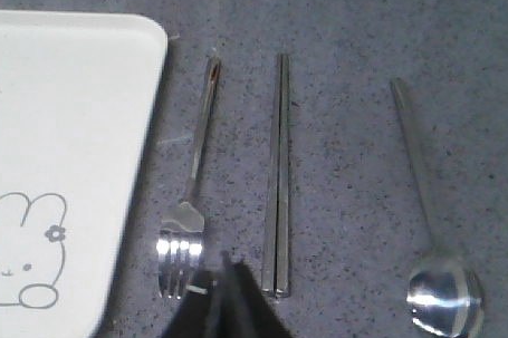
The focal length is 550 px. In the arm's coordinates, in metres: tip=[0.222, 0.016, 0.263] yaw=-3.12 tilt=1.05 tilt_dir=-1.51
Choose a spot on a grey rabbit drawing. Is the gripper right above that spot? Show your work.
Grey rabbit drawing: pixel (11, 262)
Going straight down, the gripper lands: below the image
Gap right in the image ~ -0.126 m
Gap up in the image ~ 0.099 m
Image right, in the arm's axes = (cos(yaw), sin(yaw)) = (cos(-3.12), sin(-3.12)) = (-1.000, -0.022)
Image up, in the arm's axes = (-sin(yaw), cos(yaw)) = (0.022, -1.000)
Move = gap right * image right + gap up * image up = -0.126 * (-1.000, -0.022) + 0.099 * (0.022, -1.000) = (0.128, -0.096) m
Goal = tip + move = (0.222, 0.016) + (0.128, -0.096) = (0.350, -0.080) m
Length of the move = sqrt(0.128**2 + (-0.096)**2) = 0.160 m
Lined up (within 0.02 m)? 0.160 >= 0.02, so no
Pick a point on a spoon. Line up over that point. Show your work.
Spoon: pixel (446, 301)
Going straight down, the gripper lands: below the image
Gap right in the image ~ 0.099 m
Gap up in the image ~ 0.070 m
Image right, in the arm's axes = (cos(yaw), sin(yaw)) = (cos(-3.12), sin(-3.12)) = (-1.000, -0.022)
Image up, in the arm's axes = (-sin(yaw), cos(yaw)) = (0.022, -1.000)
Move = gap right * image right + gap up * image up = 0.099 * (-1.000, -0.022) + 0.070 * (0.022, -1.000) = (-0.097, -0.072) m
Goal = tip + move = (0.222, 0.016) + (-0.097, -0.072) = (0.125, -0.056) m
Length of the move = sqrt((-0.097)**2 + (-0.072)**2) = 0.121 m
Lined up before moving (within 0.02 m)? 0.121 >= 0.02, so no
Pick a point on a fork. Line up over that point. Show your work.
Fork: pixel (180, 240)
Going straight down, the gripper lands: below the image
Gap right in the image ~ -0.035 m
Gap up in the image ~ 0.109 m
Image right, in the arm's axes = (cos(yaw), sin(yaw)) = (cos(-3.12), sin(-3.12)) = (-1.000, -0.022)
Image up, in the arm's axes = (-sin(yaw), cos(yaw)) = (0.022, -1.000)
Move = gap right * image right + gap up * image up = -0.035 * (-1.000, -0.022) + 0.109 * (0.022, -1.000) = (0.037, -0.108) m
Goal = tip + move = (0.222, 0.016) + (0.037, -0.108) = (0.259, -0.092) m
Length of the move = sqrt(0.037**2 + (-0.108)**2) = 0.114 m
Lined up before moving (within 0.02 m)? 0.114 >= 0.02, so no
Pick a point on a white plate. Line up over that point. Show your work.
White plate: pixel (5, 119)
Going straight down, the gripper lands: below the image
Gap right in the image ~ -0.154 m
Gap up in the image ~ 0.204 m
Image right, in the arm's axes = (cos(yaw), sin(yaw)) = (cos(-3.12), sin(-3.12)) = (-1.000, -0.022)
Image up, in the arm's axes = (-sin(yaw), cos(yaw)) = (0.022, -1.000)
Move = gap right * image right + gap up * image up = -0.154 * (-1.000, -0.022) + 0.204 * (0.022, -1.000) = (0.158, -0.201) m
Goal = tip + move = (0.222, 0.016) + (0.158, -0.201) = (0.380, -0.185) m
Length of the move = sqrt(0.158**2 + (-0.201)**2) = 0.256 m
Lined up before moving (within 0.02 m)? 0.256 >= 0.02, so no
